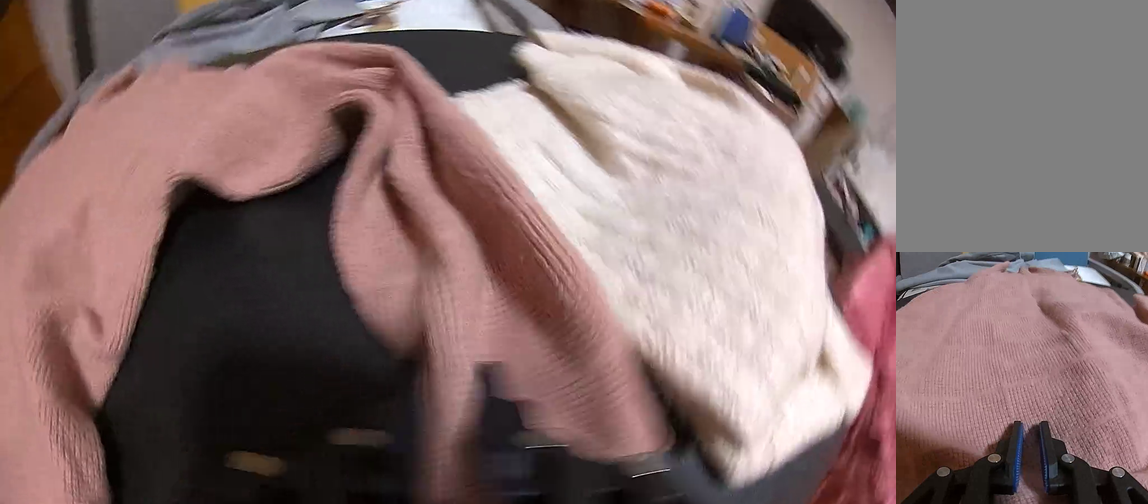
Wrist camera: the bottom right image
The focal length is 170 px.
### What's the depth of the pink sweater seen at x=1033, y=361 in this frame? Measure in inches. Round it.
about 6 inches

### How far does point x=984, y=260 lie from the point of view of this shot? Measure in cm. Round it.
about 62 centimetres

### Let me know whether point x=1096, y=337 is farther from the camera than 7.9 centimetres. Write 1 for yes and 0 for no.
1

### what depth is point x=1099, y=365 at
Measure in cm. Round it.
about 14 centimetres

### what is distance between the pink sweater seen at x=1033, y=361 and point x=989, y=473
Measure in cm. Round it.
about 11 centimetres

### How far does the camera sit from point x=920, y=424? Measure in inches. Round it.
about 4 inches

